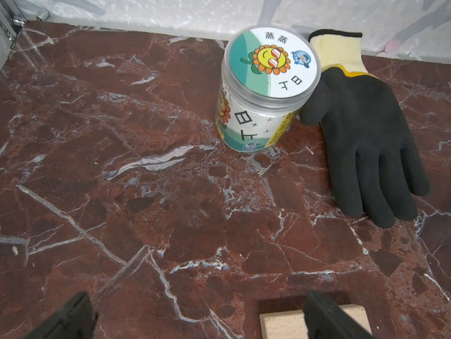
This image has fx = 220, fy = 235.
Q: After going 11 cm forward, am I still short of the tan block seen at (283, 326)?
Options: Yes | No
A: No
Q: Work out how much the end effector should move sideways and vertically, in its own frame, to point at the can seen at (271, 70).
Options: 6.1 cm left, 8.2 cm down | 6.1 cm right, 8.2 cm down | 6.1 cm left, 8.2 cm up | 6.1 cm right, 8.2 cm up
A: 6.1 cm right, 8.2 cm up
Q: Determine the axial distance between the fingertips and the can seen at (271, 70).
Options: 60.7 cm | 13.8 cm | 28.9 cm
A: 13.8 cm
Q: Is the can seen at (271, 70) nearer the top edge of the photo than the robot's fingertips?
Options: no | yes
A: yes
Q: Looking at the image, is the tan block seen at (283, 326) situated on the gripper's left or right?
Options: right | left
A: right
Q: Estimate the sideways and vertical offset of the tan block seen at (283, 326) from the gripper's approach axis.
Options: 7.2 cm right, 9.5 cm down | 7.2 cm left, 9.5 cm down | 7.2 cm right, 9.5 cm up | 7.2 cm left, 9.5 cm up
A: 7.2 cm right, 9.5 cm down
